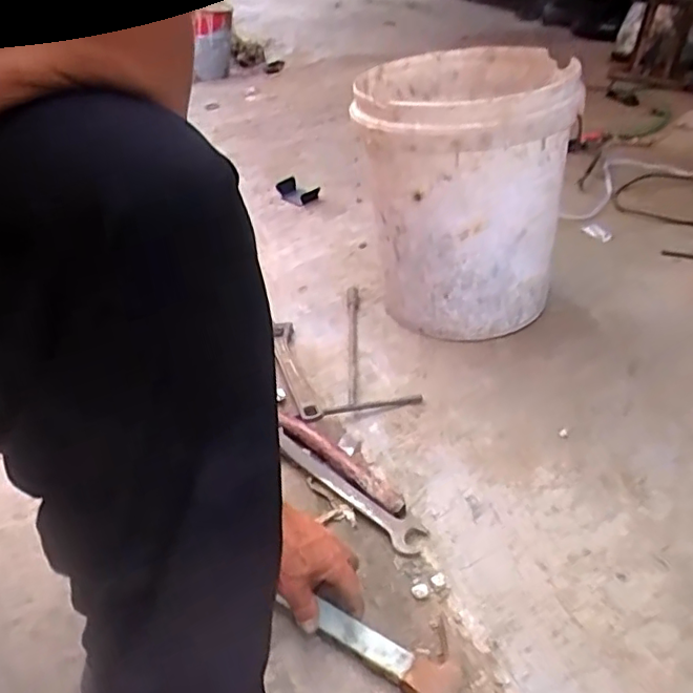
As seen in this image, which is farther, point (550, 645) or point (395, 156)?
point (395, 156)

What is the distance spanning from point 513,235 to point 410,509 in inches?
15.96

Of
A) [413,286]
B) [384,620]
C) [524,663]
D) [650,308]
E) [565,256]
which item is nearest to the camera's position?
[524,663]

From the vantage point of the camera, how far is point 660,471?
73.4 cm

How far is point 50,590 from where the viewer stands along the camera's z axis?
61.9 cm

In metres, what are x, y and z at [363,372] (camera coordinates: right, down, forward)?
(0.027, 0.040, 0.960)

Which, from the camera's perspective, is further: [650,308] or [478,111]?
[650,308]

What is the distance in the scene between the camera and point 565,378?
87.4 cm

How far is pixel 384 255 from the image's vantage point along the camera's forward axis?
961mm

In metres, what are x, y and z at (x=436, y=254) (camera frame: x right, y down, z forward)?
(0.129, -0.132, 0.878)

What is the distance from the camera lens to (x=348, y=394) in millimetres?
922

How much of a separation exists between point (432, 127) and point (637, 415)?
465 millimetres

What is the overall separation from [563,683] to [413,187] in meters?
0.605

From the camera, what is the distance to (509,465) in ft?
2.489

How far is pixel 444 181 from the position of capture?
0.814m

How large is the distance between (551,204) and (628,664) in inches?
23.52

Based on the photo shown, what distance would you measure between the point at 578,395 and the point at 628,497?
20.0 centimetres

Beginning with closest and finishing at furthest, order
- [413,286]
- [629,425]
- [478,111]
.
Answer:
1. [478,111]
2. [629,425]
3. [413,286]

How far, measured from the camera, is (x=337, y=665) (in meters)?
0.595

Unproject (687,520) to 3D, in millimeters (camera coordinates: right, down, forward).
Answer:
(375, 191, 674)

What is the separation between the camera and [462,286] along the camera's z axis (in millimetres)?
902

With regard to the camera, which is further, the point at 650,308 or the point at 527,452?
the point at 650,308

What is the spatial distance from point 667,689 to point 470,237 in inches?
22.06
